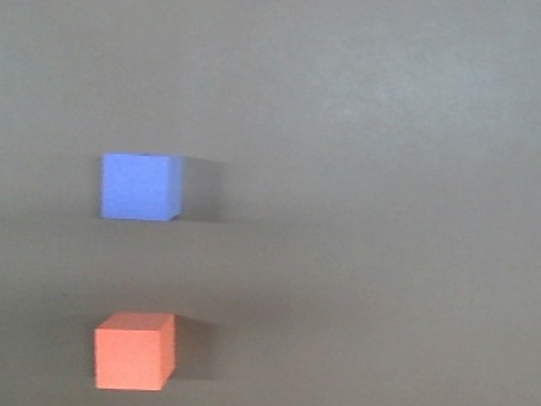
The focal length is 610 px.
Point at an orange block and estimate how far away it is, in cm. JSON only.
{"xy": [132, 342], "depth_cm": 58.2}
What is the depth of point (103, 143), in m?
0.615
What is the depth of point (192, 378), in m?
0.653
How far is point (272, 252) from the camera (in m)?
0.632
